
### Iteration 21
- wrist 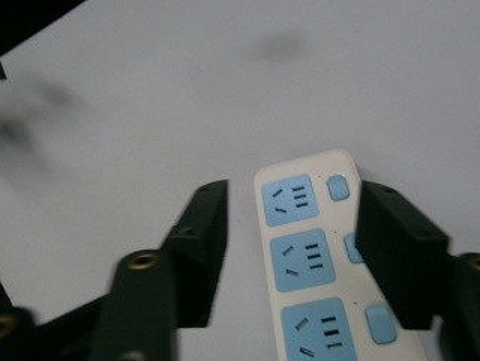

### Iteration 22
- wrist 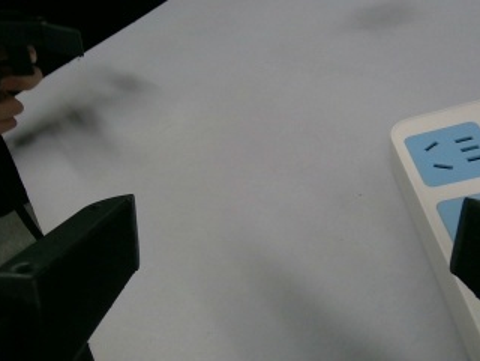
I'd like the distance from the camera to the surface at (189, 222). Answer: From the viewpoint of this photo, the surface at (189, 222) is 22 centimetres away.
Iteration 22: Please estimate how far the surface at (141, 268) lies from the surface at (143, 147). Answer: The surface at (141, 268) and the surface at (143, 147) are 13 centimetres apart.
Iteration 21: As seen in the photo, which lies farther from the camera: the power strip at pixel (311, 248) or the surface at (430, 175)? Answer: Ranking the power strip at pixel (311, 248) and the surface at (430, 175) by depth, the farther comes out as the surface at (430, 175).
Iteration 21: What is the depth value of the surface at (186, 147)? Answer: The depth of the surface at (186, 147) is 31 centimetres.
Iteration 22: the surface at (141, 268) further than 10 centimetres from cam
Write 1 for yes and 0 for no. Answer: 1
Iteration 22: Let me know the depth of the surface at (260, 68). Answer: Relative to the camera, the surface at (260, 68) sits at a depth of 31 centimetres.
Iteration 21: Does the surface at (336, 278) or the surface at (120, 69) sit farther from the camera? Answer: Of the surface at (336, 278) and the surface at (120, 69), the one sitting further away is the surface at (120, 69).
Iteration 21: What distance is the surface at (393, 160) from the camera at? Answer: The surface at (393, 160) has a depth from the camera of 24 centimetres.
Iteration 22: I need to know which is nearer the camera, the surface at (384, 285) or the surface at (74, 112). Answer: When the surface at (384, 285) and the surface at (74, 112) are compared by distance to the camera, the closer is the surface at (384, 285).
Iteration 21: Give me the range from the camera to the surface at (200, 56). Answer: From the lens, the surface at (200, 56) is about 39 centimetres away.
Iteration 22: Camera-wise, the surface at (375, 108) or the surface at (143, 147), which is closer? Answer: The nearer to the camera, of the surface at (375, 108) and the surface at (143, 147), is the surface at (375, 108).
